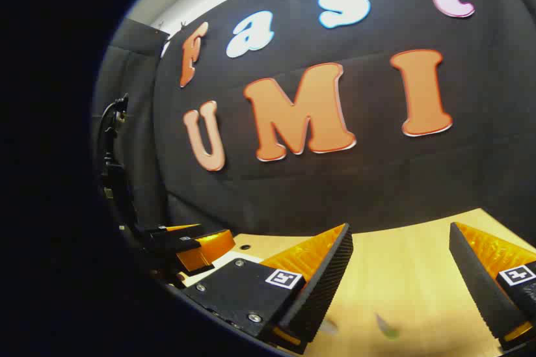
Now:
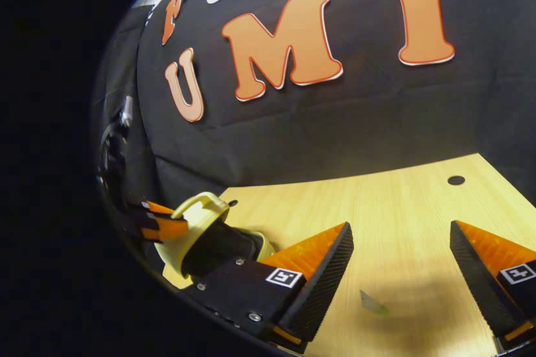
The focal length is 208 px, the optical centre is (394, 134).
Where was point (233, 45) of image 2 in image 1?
[256, 108]
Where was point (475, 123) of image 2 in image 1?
[474, 182]
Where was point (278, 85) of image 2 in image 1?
[297, 151]
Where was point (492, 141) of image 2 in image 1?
[491, 197]
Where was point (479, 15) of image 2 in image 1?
[472, 83]
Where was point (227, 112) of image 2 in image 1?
[247, 168]
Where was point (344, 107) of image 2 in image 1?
[356, 172]
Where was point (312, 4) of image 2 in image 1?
[327, 77]
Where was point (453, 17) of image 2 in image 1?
[448, 87]
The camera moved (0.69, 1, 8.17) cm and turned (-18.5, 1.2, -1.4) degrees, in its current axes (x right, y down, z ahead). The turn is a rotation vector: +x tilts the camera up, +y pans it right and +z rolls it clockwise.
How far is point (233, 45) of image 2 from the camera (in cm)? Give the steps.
Match in image 1: (256, 108)
Lens distortion: too large to triangulate
Estimated depth: about 42.5 cm
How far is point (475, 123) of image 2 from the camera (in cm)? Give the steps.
Match in image 1: (474, 182)
Lens distortion: too large to triangulate
Estimated depth: about 67.8 cm
